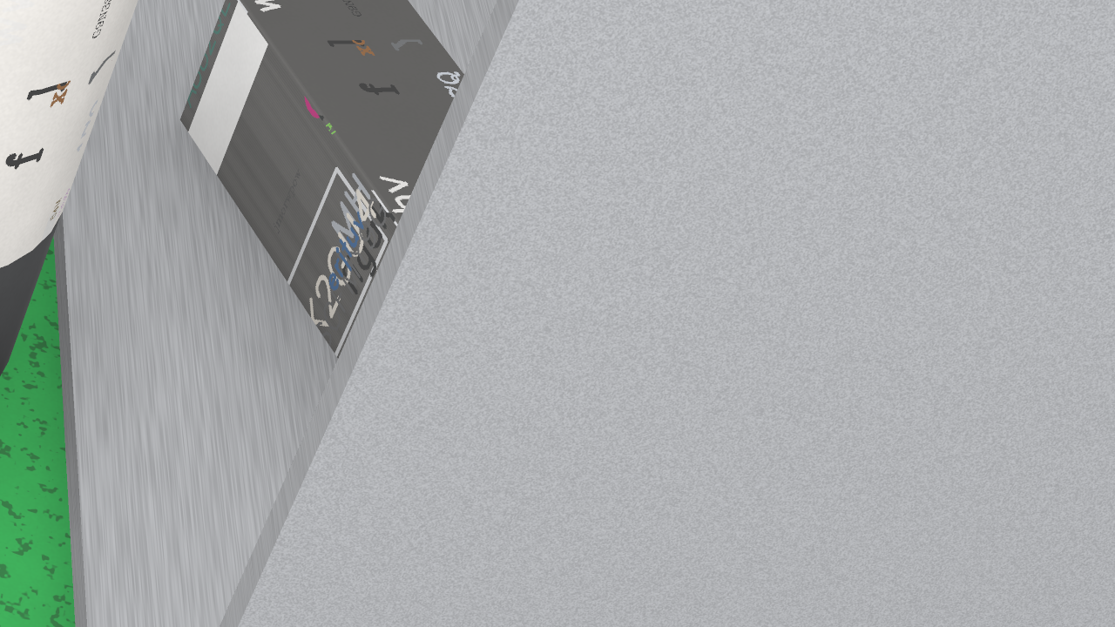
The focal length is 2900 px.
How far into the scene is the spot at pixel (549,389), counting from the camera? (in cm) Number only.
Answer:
42
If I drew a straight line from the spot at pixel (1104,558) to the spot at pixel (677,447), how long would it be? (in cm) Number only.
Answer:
8
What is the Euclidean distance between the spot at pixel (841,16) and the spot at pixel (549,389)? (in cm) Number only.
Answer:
7
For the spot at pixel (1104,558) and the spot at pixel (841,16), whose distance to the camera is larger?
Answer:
spot at pixel (1104,558)
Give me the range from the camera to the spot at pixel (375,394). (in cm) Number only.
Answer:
41
